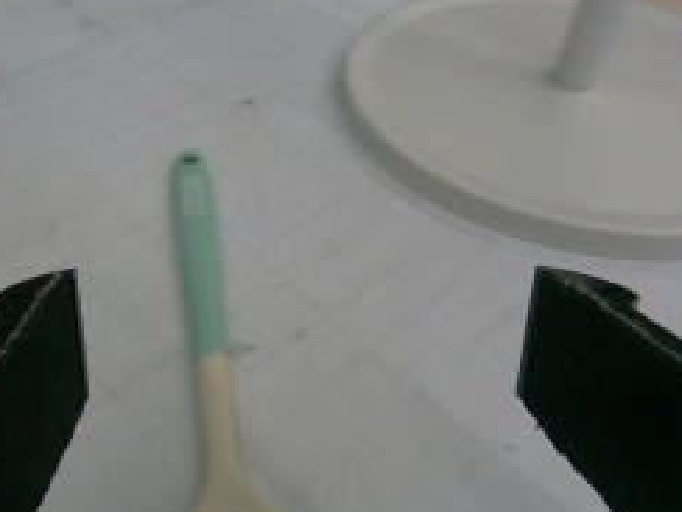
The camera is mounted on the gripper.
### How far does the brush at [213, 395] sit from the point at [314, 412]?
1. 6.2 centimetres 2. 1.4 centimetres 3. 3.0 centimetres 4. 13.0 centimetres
3.

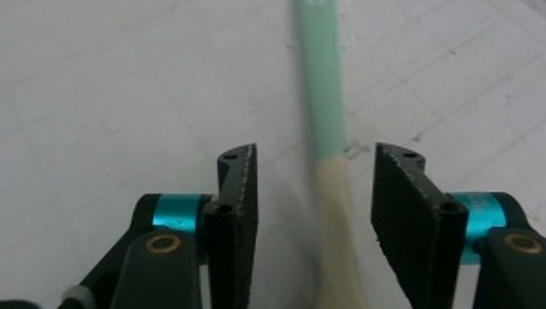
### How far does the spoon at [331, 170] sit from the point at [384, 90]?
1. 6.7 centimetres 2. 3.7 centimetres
2.

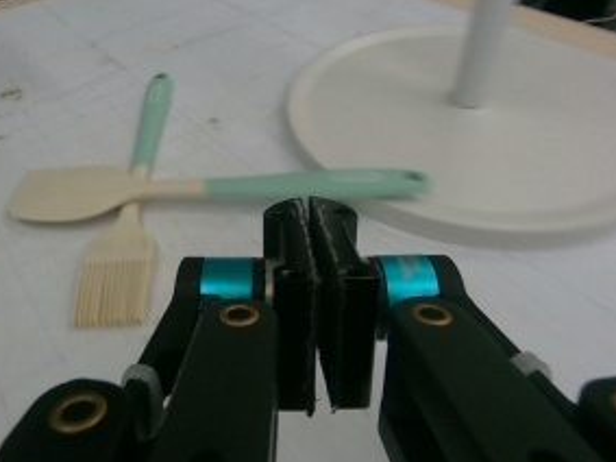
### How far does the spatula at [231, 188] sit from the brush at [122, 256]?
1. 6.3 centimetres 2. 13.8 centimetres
1.

